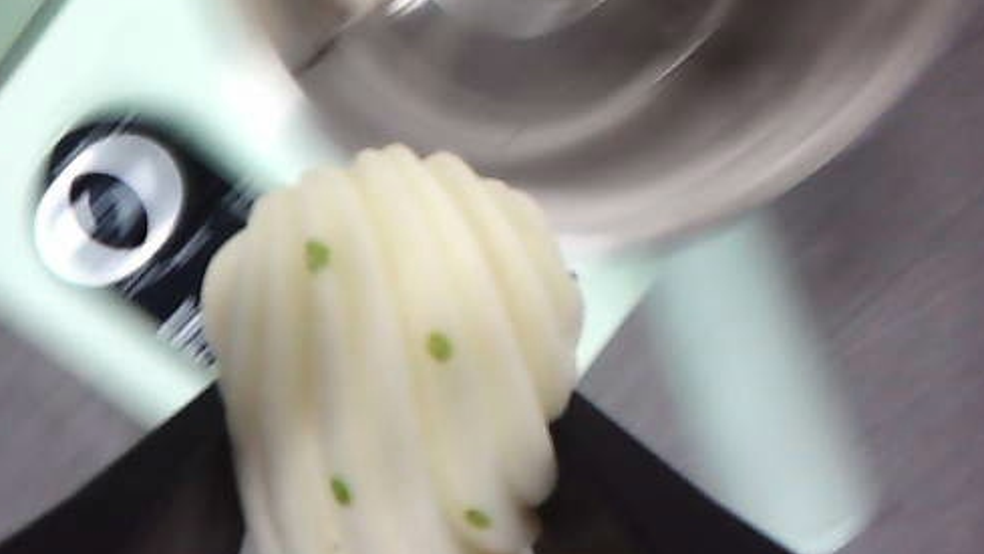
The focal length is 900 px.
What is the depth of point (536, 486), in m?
0.096
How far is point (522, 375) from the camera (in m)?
0.096
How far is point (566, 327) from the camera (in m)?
0.103
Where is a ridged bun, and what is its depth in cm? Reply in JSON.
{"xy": [399, 379], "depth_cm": 9.3}
